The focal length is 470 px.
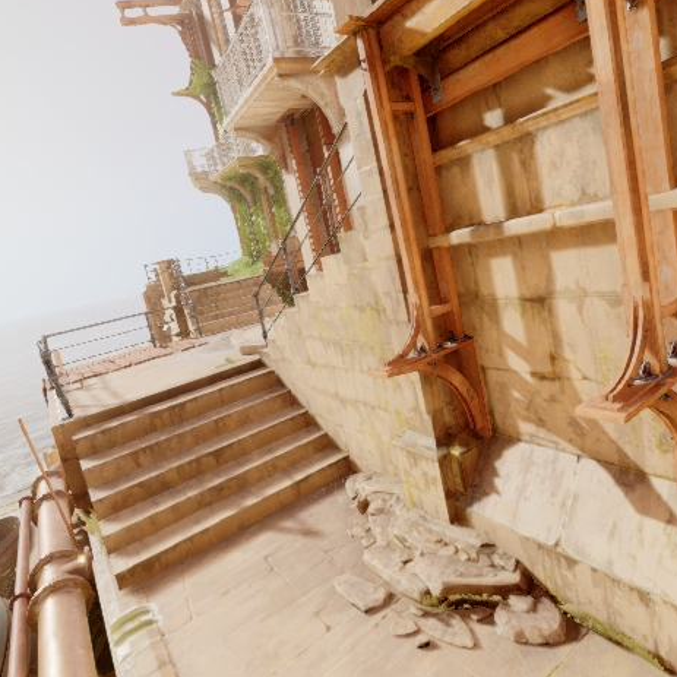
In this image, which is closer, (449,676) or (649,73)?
(649,73)

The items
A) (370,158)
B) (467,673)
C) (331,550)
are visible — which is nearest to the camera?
(467,673)

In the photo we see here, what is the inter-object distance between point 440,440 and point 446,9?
340 cm

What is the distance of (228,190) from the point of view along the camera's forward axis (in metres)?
23.2

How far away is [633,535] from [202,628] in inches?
140

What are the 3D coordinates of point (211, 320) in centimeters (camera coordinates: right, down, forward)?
(-359, -55, 1366)

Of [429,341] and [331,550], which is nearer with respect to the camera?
[429,341]

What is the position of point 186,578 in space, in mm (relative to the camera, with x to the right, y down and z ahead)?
(-1530, 2424, 5073)

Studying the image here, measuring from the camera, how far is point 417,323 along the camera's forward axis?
12.5 ft

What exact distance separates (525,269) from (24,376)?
270ft

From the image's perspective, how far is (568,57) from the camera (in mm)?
2729

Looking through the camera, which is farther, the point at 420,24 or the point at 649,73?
the point at 420,24

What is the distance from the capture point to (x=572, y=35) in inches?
102

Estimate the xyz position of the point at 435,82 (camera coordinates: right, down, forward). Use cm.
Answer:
(76, -202, 351)

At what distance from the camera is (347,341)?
565cm

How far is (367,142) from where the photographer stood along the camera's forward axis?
12.8 feet

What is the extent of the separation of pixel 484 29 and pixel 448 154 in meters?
0.89

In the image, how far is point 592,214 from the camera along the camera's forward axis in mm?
2722

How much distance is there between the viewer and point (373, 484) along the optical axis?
551 cm

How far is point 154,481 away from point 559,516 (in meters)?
4.72

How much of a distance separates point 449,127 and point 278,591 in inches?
172

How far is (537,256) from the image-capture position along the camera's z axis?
3.28 metres

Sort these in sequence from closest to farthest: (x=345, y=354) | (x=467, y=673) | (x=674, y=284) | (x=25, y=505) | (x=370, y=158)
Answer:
1. (x=674, y=284)
2. (x=467, y=673)
3. (x=370, y=158)
4. (x=345, y=354)
5. (x=25, y=505)
